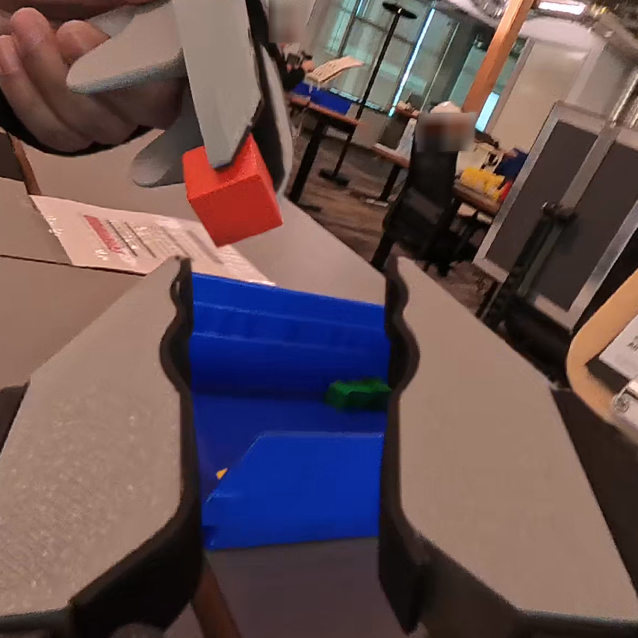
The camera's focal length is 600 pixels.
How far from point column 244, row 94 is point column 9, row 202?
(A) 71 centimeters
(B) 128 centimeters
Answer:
(A) 71 centimeters
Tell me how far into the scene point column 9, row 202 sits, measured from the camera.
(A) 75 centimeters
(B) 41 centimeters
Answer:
(A) 75 centimeters
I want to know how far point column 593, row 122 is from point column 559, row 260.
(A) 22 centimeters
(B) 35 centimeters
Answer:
(A) 22 centimeters
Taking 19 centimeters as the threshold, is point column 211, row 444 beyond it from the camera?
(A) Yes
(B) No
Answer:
(A) Yes
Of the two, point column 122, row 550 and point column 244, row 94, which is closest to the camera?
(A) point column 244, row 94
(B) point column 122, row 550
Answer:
(B) point column 122, row 550
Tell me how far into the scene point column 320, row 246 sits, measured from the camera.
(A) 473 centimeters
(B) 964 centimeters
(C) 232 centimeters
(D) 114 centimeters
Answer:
(D) 114 centimeters
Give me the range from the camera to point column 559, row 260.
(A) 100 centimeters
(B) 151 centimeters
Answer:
(A) 100 centimeters
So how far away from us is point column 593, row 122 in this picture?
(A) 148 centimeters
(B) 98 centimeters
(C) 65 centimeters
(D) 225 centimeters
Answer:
(B) 98 centimeters
